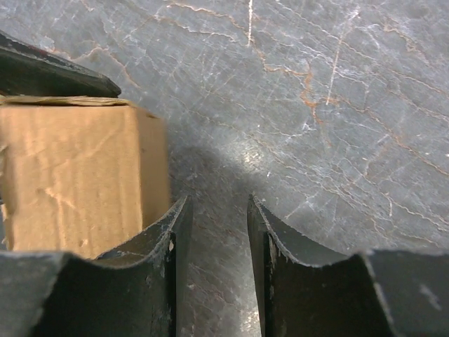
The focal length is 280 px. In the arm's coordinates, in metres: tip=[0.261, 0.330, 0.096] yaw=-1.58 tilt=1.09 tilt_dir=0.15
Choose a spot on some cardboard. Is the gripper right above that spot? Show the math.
Cardboard: at (85, 173)
Where the gripper would land: (248, 207)
Gap right in the image ≈ -0.037 m
Gap up in the image ≈ 0.010 m
Image right, in the arm's axes = (cos(yaw), sin(yaw)) = (cos(-1.58), sin(-1.58)) = (-0.009, -1.000)
Image up, in the arm's axes = (-sin(yaw), cos(yaw)) = (1.000, -0.009)
Move = gap right × image right + gap up × image up = -0.037 × (-0.009, -1.000) + 0.010 × (1.000, -0.009) = (0.010, 0.037) m
Target = tip + move = (0.261, 0.330) + (0.010, 0.037) = (0.271, 0.367) m
Length of the move = √(0.010² + 0.037²) = 0.038 m
Lined up (within 0.02 m)? 0.038 ≥ 0.02, so no
